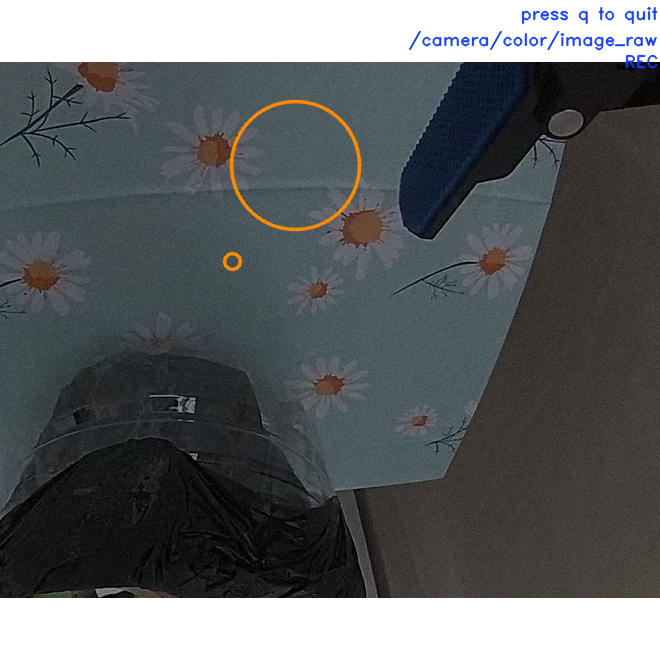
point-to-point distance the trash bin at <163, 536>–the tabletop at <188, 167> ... 7.7 inches
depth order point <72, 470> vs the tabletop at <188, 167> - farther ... the tabletop at <188, 167>
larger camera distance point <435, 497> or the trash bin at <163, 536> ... point <435, 497>
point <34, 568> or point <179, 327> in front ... point <34, 568>
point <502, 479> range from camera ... 30.9 inches
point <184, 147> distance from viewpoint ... 10.6 inches
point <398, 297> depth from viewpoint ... 14.6 inches
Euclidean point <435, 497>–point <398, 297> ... 29.5 inches
